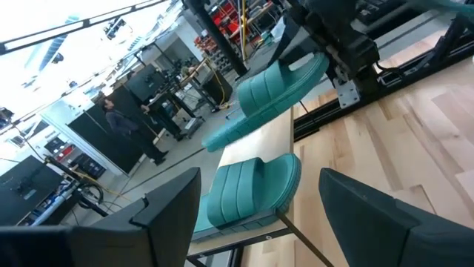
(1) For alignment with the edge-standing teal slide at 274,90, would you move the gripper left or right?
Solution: Right
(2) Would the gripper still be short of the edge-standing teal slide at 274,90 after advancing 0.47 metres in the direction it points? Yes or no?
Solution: No
